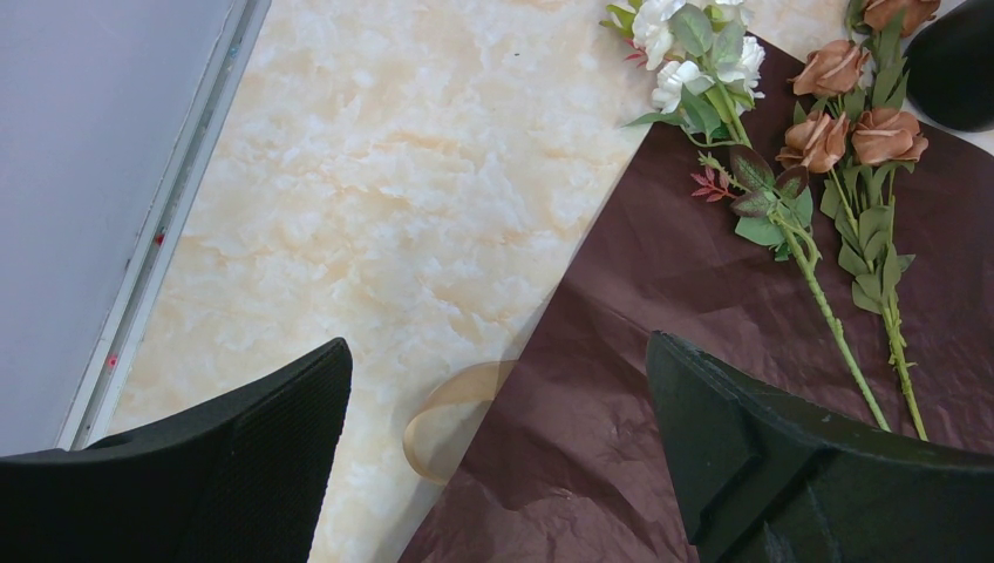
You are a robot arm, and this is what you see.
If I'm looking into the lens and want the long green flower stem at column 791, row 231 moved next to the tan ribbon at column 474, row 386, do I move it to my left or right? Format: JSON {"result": "right"}
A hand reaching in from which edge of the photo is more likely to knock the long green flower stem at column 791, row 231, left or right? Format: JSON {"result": "right"}
